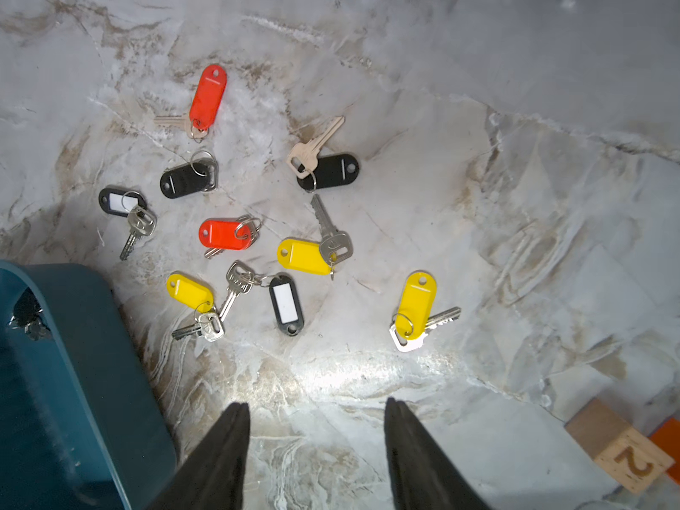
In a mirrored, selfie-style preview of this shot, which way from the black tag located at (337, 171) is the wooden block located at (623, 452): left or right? Left
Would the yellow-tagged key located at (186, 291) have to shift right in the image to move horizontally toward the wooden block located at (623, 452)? Yes
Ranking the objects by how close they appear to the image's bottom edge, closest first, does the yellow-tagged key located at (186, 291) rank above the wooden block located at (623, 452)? No
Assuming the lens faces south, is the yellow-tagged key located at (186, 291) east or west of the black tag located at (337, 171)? East
